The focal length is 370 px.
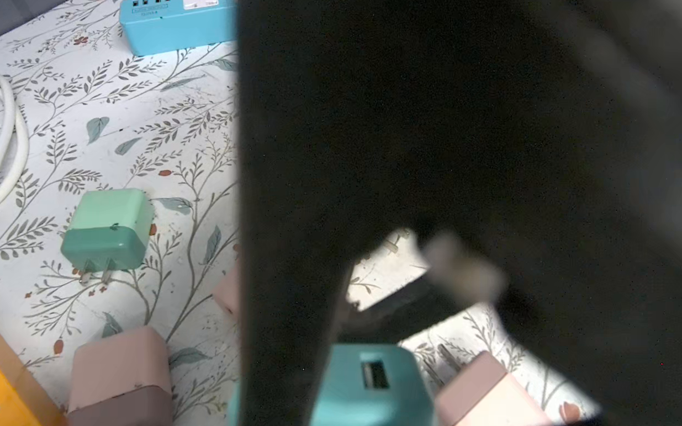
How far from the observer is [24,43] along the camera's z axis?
0.392 meters

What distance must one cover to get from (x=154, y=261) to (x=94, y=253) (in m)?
0.035

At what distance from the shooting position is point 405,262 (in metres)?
0.244

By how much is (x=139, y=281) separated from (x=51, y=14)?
0.378 metres

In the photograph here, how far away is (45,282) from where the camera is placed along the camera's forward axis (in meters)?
0.231

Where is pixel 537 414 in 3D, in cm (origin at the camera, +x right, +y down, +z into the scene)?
(9.0, 8.7, 17.0)

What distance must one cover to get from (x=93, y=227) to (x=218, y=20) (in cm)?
24.7

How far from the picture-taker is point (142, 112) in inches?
12.97

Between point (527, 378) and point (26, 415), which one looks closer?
point (26, 415)

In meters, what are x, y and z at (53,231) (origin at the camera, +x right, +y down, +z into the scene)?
(-0.203, 0.013, 0.254)

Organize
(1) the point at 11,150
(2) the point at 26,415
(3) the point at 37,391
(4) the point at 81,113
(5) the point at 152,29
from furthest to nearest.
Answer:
(5) the point at 152,29 → (4) the point at 81,113 → (1) the point at 11,150 → (3) the point at 37,391 → (2) the point at 26,415

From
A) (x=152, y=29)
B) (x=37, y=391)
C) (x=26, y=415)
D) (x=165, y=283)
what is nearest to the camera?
(x=26, y=415)

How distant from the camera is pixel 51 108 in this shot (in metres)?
0.331

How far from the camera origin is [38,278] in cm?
23.3

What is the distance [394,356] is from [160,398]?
14.8 cm

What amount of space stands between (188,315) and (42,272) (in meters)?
0.107

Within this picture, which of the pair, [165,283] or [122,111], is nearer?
[165,283]

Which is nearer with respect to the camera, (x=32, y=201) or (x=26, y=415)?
(x=26, y=415)

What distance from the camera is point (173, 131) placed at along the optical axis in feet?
1.037

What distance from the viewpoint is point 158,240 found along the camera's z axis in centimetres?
25.2

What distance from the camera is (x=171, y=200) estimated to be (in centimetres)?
27.2

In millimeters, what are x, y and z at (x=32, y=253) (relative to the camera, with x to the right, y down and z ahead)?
(-210, 26, 244)

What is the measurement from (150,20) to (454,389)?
39.3 centimetres
